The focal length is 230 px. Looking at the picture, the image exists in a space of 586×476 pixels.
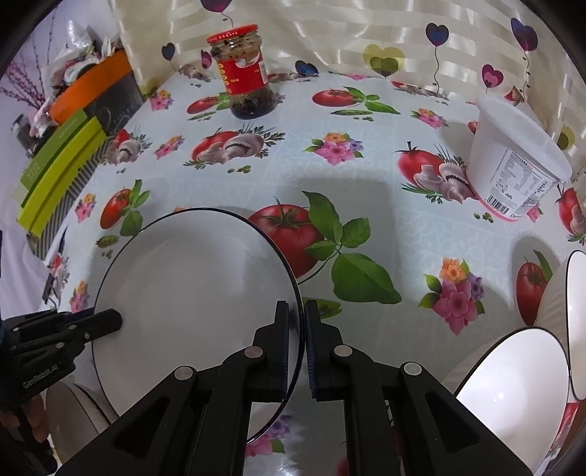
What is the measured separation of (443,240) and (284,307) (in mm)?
137

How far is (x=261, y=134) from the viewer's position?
0.25m

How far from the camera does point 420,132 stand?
0.22m

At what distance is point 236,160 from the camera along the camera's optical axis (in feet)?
0.75

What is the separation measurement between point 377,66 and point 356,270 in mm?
371

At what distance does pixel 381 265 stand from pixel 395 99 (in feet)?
0.93

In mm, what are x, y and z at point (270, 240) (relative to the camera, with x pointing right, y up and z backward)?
(-14, 6, -142)

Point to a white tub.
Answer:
[513,161]

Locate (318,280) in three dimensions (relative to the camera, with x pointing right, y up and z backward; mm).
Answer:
(18, -22, -152)

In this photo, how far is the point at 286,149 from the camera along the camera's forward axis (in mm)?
224

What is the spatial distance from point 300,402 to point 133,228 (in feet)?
0.78

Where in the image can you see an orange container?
[92,84]

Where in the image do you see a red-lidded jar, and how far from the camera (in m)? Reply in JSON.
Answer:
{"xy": [244, 73], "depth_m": 0.212}

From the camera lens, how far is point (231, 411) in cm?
4.9

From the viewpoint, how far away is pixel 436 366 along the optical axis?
11.0 cm

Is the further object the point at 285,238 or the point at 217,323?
the point at 285,238

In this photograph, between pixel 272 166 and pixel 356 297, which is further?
pixel 272 166

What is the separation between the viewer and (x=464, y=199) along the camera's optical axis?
16.6 centimetres

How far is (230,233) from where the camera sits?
0.525 ft

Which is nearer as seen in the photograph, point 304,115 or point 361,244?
point 361,244
